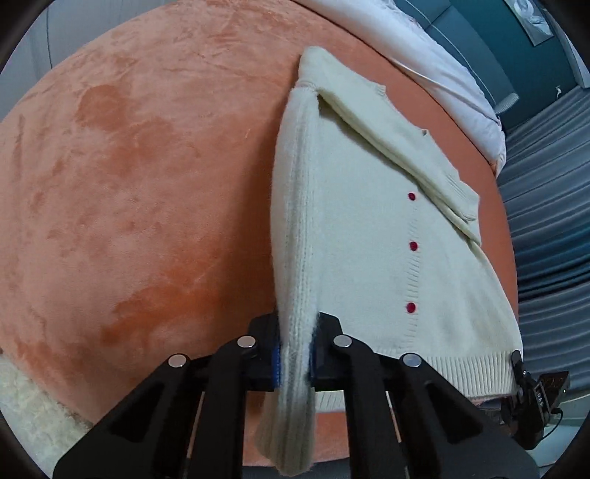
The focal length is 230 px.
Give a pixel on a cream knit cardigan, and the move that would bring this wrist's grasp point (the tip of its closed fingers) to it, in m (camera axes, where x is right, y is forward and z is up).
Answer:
(369, 236), offset (0.078, 0.096, 0.039)

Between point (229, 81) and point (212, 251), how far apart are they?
204mm

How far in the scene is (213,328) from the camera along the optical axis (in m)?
0.14

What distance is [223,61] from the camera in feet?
0.72

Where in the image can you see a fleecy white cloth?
(30,413)

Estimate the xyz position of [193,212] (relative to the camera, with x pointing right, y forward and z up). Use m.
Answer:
(-0.076, 0.159, 0.021)

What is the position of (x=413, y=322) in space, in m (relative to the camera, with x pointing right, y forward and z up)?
(0.136, 0.221, -0.093)

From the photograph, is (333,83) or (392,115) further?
(392,115)

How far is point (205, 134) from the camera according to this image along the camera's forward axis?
18.2 centimetres

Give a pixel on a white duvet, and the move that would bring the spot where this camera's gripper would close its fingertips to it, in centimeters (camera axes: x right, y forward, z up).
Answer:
(443, 74), offset (64.4, 48.5, 75.3)

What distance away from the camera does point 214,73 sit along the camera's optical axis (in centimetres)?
20.7

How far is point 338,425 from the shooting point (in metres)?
0.16

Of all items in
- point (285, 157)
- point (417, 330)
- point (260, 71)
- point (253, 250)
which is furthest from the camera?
point (260, 71)

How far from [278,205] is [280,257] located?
0.111 feet

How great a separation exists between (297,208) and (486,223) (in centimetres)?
80.4

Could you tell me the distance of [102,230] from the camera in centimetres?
12.0

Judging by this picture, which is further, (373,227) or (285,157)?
(373,227)

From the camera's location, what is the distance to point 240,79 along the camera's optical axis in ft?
0.73

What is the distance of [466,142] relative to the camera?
2.657 feet

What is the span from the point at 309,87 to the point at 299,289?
0.23 metres

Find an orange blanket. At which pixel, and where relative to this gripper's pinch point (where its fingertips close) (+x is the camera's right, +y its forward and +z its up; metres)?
[148, 184], offset (-0.113, 0.015, 0.078)
